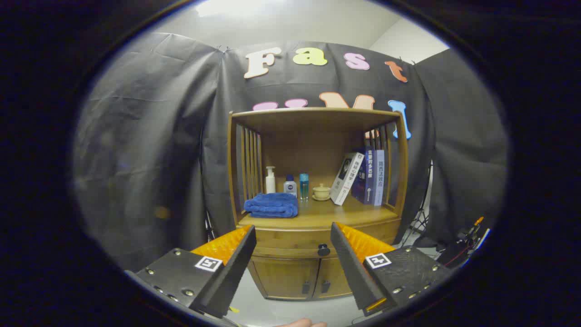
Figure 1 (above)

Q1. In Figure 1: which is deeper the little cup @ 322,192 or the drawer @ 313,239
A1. The little cup.

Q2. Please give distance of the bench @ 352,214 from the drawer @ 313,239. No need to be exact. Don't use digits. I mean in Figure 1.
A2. Seventeen centimetres.

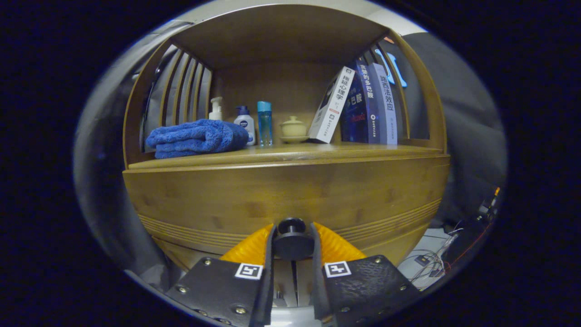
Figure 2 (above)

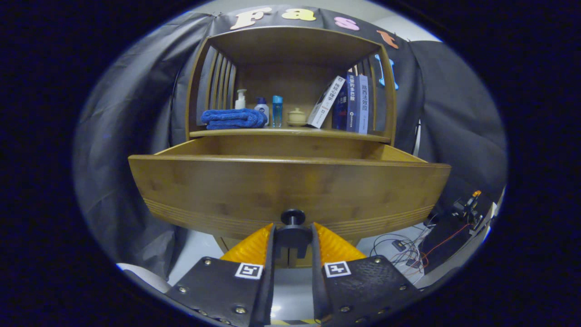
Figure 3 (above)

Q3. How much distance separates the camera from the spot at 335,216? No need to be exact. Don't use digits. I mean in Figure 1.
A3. Forty-five centimetres.

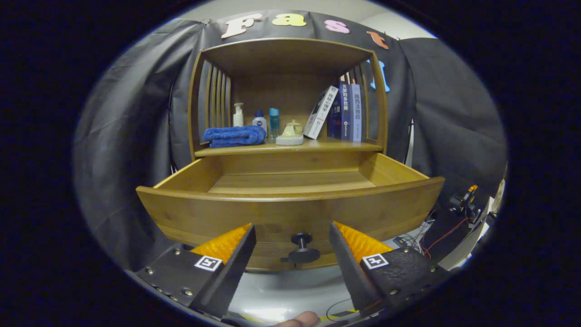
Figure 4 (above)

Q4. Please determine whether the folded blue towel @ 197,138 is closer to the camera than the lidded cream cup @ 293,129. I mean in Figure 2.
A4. Yes.

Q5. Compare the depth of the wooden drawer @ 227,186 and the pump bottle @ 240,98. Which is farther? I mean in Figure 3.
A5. The pump bottle.

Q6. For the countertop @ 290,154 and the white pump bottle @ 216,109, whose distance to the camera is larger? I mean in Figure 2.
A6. The white pump bottle.

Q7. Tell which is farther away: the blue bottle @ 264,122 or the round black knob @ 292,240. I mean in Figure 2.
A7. The blue bottle.

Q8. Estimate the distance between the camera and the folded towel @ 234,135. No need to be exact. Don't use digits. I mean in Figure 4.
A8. Thirty-eight centimetres.

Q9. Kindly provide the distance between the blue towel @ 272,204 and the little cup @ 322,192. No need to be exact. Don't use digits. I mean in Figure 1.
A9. Twenty-seven centimetres.

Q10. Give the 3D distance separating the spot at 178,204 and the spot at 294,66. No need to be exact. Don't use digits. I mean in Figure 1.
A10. One hundred fifteen centimetres.

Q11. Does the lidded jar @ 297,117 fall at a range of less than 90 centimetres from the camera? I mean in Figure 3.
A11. Yes.

